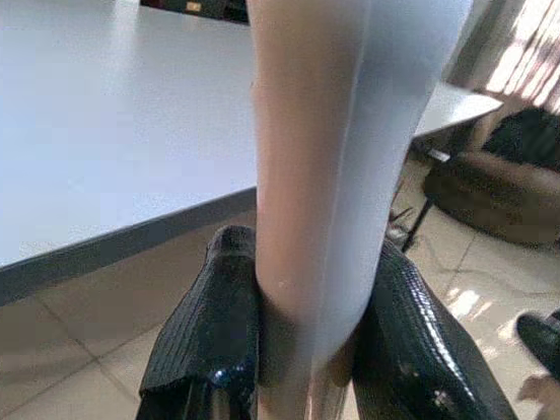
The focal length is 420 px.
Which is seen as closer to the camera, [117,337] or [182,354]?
[182,354]

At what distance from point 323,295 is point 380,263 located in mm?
14

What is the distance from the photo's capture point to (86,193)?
0.192m

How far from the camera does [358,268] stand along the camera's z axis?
0.061 m

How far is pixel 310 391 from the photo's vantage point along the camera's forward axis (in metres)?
0.074

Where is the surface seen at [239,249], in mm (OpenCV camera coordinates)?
(-7, 7, 72)

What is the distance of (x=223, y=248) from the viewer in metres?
0.074

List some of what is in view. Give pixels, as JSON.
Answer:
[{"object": "dark beanbag", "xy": [505, 195]}]

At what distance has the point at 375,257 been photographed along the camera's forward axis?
63mm

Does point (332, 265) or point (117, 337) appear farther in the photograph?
point (117, 337)

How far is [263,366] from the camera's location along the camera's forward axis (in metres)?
0.073

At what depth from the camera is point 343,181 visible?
54 mm

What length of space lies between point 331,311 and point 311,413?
0.028 meters

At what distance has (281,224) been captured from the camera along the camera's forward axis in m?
0.059

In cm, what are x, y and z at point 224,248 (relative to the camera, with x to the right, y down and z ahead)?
(-1.0, 0.7, 7.3)

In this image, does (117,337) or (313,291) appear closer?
(313,291)

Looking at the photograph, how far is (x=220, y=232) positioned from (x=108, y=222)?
0.115m

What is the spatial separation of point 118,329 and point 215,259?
35.49 inches
